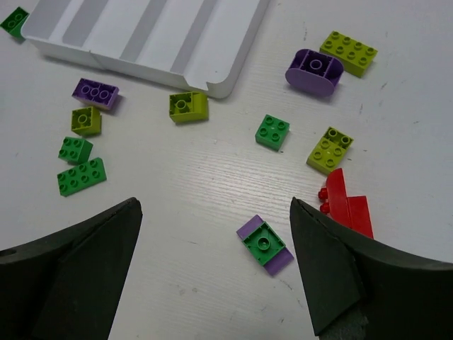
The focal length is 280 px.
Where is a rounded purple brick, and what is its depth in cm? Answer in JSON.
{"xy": [315, 71], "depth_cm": 32.6}
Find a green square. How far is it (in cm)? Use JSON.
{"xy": [272, 132], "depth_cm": 33.3}
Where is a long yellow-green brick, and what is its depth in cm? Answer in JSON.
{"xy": [347, 53], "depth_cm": 34.7}
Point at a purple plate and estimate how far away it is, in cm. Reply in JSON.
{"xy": [279, 261], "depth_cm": 29.2}
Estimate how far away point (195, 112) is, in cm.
35.4
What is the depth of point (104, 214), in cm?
11.7
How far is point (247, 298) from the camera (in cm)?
30.3
